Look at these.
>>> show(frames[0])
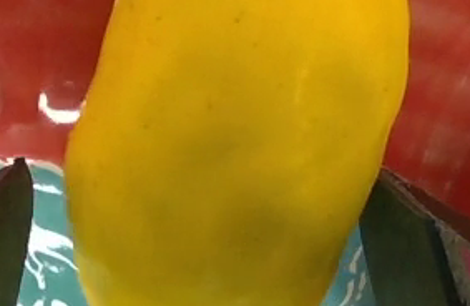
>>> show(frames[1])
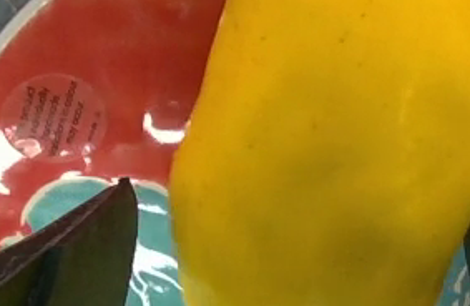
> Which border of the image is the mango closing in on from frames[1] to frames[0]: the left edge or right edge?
Left edge
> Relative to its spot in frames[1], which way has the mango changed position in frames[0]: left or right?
Left
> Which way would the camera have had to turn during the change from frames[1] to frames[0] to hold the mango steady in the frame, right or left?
Left
